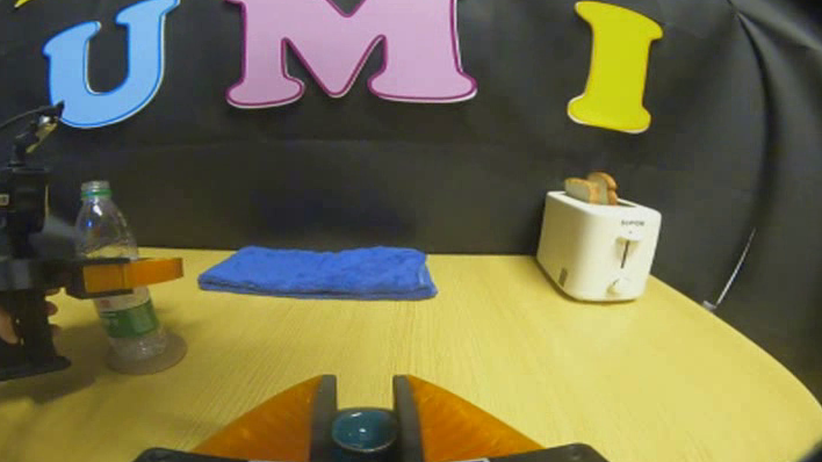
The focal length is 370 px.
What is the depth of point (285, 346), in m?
0.405
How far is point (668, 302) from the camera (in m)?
0.426
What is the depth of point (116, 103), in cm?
56.4
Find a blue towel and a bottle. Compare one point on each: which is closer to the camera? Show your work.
Blue towel: at (373, 272), depth ≈ 57.2 cm
Bottle: at (105, 237), depth ≈ 28.0 cm
Depths: 28.0 < 57.2
Closer to the camera: bottle
